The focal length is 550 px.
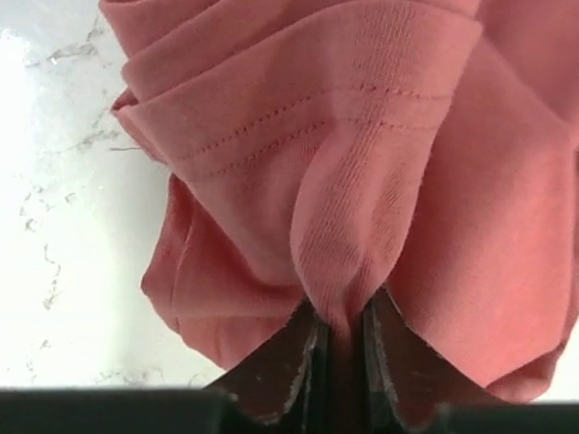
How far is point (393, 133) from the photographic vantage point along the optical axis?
127 millimetres

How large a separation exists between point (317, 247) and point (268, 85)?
0.042 meters

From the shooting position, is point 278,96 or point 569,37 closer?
point 278,96

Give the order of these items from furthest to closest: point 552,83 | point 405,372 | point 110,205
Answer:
point 552,83, point 110,205, point 405,372

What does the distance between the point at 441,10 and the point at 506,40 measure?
165mm

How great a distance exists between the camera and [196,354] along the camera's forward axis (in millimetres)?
272

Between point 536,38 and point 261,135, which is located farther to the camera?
point 536,38

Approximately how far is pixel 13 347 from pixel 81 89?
0.113 metres

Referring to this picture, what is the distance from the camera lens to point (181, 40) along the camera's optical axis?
0.138 metres

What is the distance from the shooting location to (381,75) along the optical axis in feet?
0.413

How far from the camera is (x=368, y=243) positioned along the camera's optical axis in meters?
0.126

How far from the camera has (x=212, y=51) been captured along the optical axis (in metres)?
0.137

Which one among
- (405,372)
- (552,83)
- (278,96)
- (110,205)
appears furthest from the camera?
(552,83)

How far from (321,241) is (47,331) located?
173 millimetres

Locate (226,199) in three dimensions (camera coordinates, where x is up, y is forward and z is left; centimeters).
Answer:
(0.4, 14.4, 1.6)

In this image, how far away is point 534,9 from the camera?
0.266 meters

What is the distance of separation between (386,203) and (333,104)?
2.7 centimetres

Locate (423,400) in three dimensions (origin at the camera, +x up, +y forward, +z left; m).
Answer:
(-0.024, 0.071, -0.018)

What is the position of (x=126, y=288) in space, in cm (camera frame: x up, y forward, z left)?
(-3.2, 25.4, 7.2)

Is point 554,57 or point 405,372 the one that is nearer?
point 405,372

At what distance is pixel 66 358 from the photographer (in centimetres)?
25.5

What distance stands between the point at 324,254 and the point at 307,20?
0.181 ft

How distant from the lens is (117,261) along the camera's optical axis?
249mm
